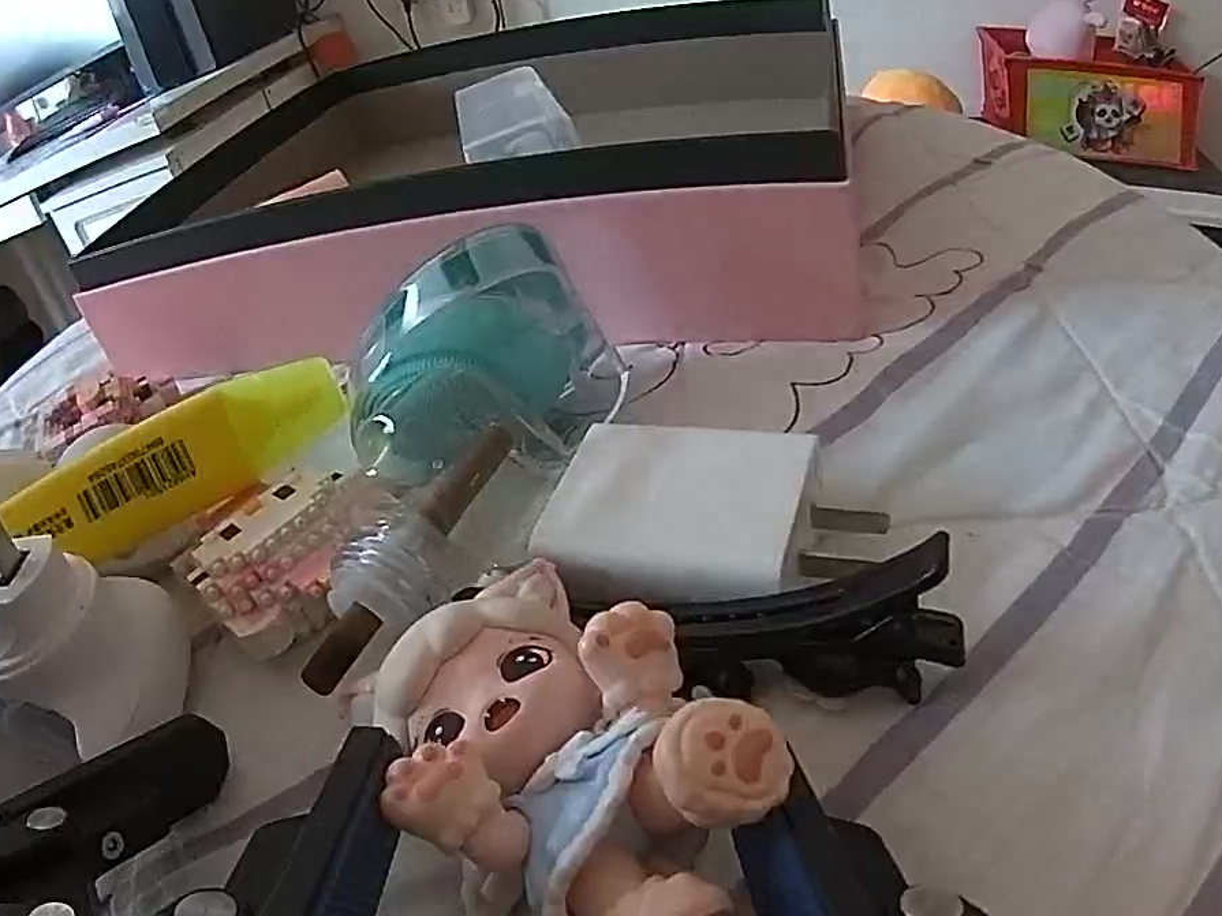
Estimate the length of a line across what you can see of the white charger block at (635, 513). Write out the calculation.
Physical size ~ 5.1 cm
Endpoints: (543, 510), (805, 520)
Apparent size = sqrt((805 - 543)**2 + (520 - 510)**2) = 262 px
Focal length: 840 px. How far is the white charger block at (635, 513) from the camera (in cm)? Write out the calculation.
Distance from the camera = focal length * physical size / apparent size = 840 * 5.1 / 262 = 16.4 cm
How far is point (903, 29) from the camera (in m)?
1.090
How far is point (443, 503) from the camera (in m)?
0.172
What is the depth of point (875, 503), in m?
0.168
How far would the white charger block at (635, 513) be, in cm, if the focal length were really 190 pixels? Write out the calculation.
Distance from the camera = focal length * physical size / apparent size = 190 * 5.1 / 262 = 3.7 cm
